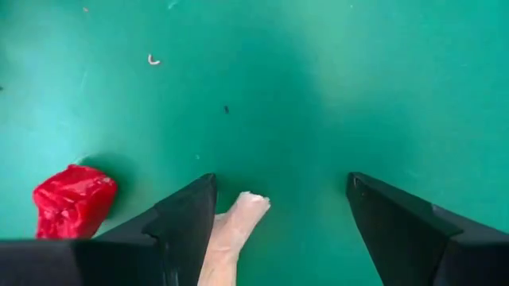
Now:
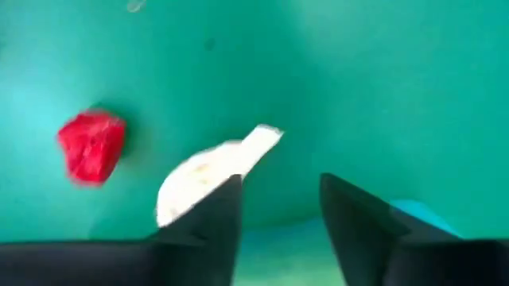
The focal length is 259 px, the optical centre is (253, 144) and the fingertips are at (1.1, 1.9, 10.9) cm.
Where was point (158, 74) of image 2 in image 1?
[165, 131]
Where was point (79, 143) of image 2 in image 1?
[57, 201]
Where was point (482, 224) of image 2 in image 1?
out of view
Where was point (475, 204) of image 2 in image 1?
out of view
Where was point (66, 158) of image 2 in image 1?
[39, 217]
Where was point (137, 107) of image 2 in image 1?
[134, 164]
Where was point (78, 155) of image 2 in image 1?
[55, 214]
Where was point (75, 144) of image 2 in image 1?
[53, 202]
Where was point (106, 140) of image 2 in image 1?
[89, 200]
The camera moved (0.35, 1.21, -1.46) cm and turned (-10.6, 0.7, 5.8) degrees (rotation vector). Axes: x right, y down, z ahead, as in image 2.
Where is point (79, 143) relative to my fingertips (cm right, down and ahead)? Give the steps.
Same point in image 1: (57, 201)
Lens distortion: small
Without the rotation = (57, 201) rotated by (10.6, -0.7, -5.8) degrees = (62, 172)
Shift in y = 172 - 143 = 29 px
Pixels from centre = 172 - 144 = 28 px
Depth = (focal length * move down - pixels from centre * move ahead) / shift = (259 * 1.21 - 28 * (-1.46)) / 29 = (313.39 - (-40.88)) / 29 = 354.27 / 29 = 12.2 cm
Right of the camera = (x - centre x) * depth / focal length = (79 - 253) * 12.2 / 259 = -8.2 cm
Down from the camera = (y - centre y) * depth / focal length = (143 - 144) * 12.2 / 259 = 0.0 cm
From the fingertips = (right, down, depth) - fingertips = (-8.2, 0.0, 12.2) - (1.1, 1.9, 10.9) = (-9.3, -1.9, 1.3) cm
Between the fingers? no
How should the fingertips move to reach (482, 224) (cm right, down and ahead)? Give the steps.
Same point in image 1: out of view, so can't triangulate
Estimated depth ≈ 16.2 cm
Right of the camera ≈ 14.6 cm
Down from the camera ≈ 5.1 cm
From the fingertips = (right, down, depth) - fingertips = (14.6, 5.1, 16.2) - (1.1, 1.9, 10.9) = (13.5, 3.2, 5.3) cm
Between the fingers? no
